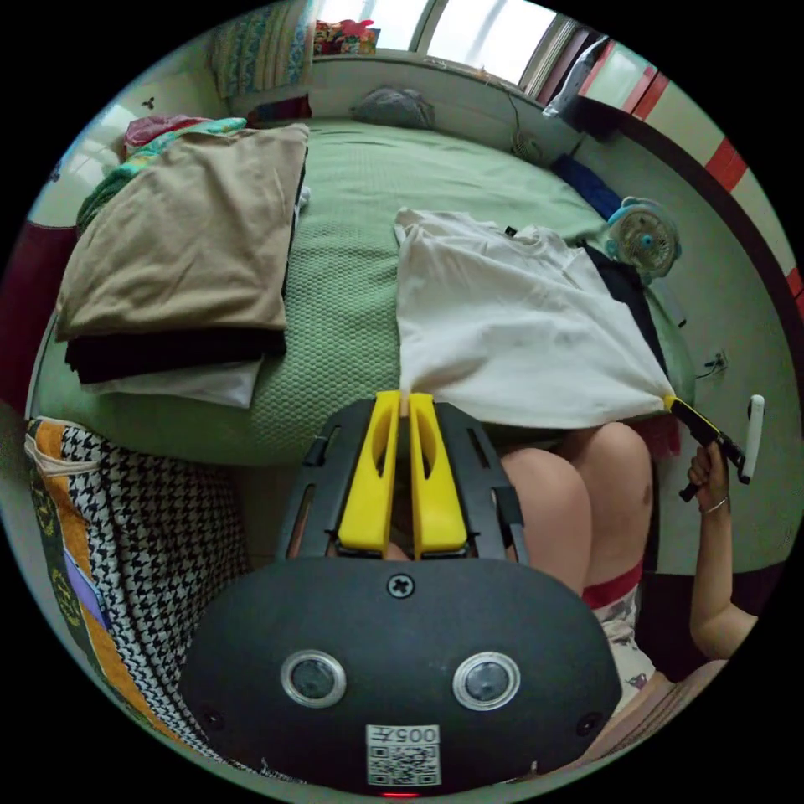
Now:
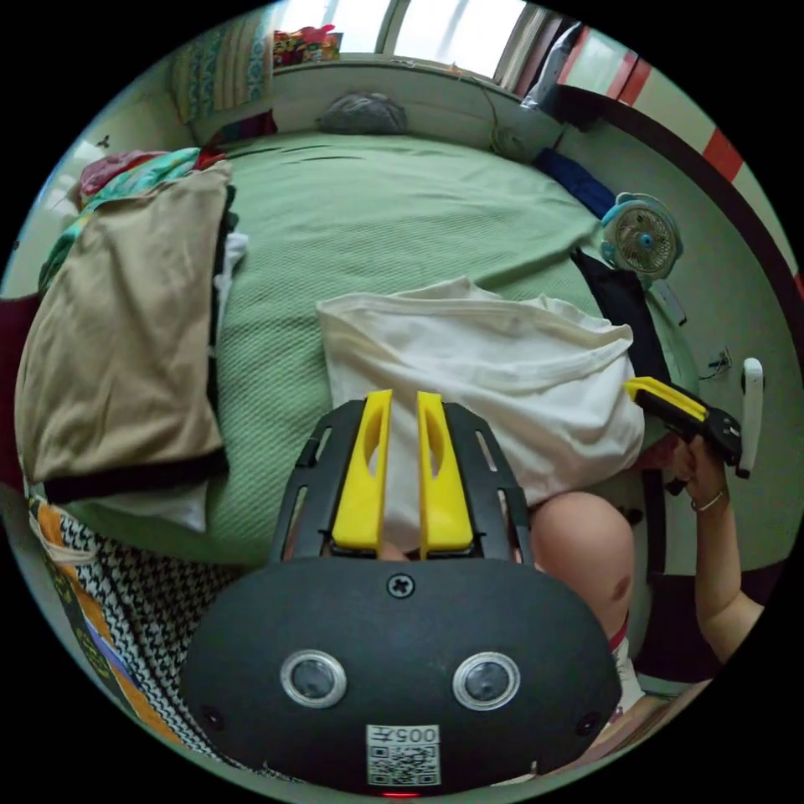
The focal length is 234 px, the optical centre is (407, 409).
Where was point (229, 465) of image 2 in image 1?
[287, 349]
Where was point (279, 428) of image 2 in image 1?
[338, 323]
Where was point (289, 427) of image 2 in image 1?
[347, 323]
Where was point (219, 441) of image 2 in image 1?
[284, 322]
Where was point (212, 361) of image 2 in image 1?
[287, 263]
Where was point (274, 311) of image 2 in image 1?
[337, 242]
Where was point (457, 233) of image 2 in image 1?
[482, 213]
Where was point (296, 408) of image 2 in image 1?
[354, 309]
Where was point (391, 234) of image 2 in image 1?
[429, 205]
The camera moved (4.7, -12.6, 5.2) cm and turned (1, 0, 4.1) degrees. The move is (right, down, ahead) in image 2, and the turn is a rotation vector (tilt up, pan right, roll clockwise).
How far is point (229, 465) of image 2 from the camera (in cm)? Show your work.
In image 1: (287, 349)
Lens distortion: too large to triangulate
Depth ~ 22.4 cm
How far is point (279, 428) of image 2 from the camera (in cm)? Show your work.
In image 1: (338, 323)
Lens distortion: too large to triangulate
Depth ~ 24.7 cm
